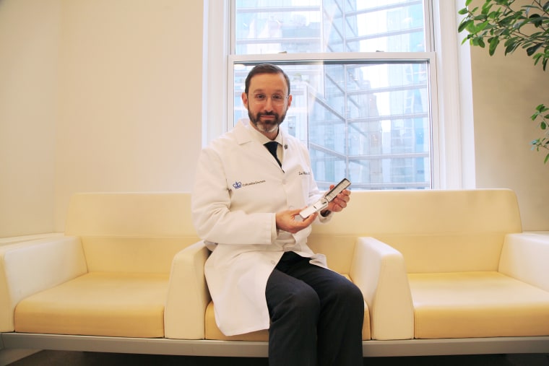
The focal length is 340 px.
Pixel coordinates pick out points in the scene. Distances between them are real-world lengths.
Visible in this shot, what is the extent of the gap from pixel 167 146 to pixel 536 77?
8.81ft

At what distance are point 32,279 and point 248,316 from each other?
3.44 feet

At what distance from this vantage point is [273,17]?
112 inches

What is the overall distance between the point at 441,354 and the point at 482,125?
67.1 inches

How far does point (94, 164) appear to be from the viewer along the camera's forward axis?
8.14ft

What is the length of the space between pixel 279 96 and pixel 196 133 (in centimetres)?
105

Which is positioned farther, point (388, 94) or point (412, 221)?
point (388, 94)

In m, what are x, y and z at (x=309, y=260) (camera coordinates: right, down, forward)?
(0.17, 0.37, 1.61)

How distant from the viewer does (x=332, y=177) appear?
109 inches

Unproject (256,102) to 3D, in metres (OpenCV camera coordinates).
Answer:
(-0.08, -0.38, 1.60)

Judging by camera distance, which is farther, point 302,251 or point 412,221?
point 412,221

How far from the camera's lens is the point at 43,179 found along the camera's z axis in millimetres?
2391

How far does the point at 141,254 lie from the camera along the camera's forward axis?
1987 millimetres

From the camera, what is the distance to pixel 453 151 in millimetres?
2637

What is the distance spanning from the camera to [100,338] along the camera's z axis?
4.72 ft

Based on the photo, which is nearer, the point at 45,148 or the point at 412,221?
the point at 412,221

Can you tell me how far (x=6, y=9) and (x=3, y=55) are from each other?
0.99 feet

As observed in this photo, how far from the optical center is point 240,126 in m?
1.70

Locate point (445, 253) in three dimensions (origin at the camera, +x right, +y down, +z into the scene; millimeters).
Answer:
(976, 400, 1948)

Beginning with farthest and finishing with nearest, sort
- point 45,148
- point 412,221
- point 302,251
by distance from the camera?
1. point 45,148
2. point 412,221
3. point 302,251

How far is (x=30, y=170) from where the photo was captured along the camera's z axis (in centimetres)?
229

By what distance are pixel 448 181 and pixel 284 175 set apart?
1.67 metres

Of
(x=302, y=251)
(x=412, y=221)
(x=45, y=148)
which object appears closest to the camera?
(x=302, y=251)
